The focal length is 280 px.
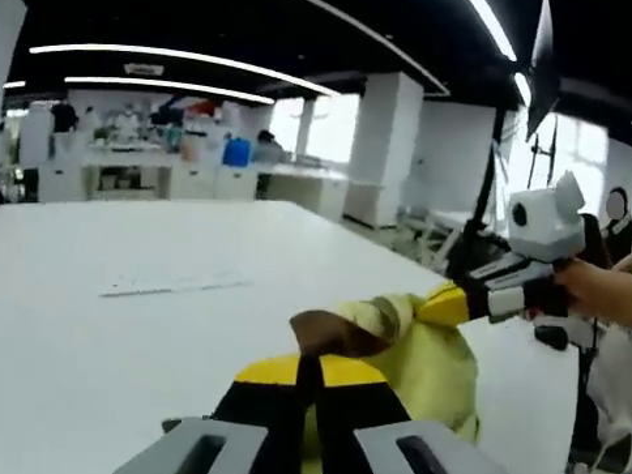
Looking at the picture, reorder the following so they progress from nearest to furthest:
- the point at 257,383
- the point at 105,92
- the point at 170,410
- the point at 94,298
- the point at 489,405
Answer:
1. the point at 257,383
2. the point at 170,410
3. the point at 489,405
4. the point at 94,298
5. the point at 105,92

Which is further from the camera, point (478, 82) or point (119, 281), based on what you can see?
point (478, 82)

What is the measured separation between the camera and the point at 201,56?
12.442 ft

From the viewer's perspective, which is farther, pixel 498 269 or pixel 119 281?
pixel 119 281

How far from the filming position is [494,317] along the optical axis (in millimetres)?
197

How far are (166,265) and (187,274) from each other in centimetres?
5.4

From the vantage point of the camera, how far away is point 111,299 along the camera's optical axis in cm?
31.9

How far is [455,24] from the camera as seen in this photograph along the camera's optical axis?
7.135ft

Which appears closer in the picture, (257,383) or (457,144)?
(257,383)

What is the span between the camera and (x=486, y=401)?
26.4 centimetres

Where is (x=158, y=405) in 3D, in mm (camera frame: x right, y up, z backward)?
(-148, -161, -196)

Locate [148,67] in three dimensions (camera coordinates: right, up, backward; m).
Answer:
(-3.618, 3.699, -4.367)

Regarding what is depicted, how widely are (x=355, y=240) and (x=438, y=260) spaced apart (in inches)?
60.54

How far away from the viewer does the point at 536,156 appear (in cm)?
131.4

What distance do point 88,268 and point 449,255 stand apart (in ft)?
7.164

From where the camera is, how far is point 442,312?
8.38 inches

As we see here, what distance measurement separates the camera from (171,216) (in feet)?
2.399

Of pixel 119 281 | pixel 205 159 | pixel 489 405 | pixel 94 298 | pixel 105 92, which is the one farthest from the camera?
pixel 105 92

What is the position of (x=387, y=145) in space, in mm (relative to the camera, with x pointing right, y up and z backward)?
(1118, 1426, -4083)

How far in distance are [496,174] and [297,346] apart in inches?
28.64

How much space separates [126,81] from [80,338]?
635.6 centimetres

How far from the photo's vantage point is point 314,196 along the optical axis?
3.127 meters

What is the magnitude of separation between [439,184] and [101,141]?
6.110 m
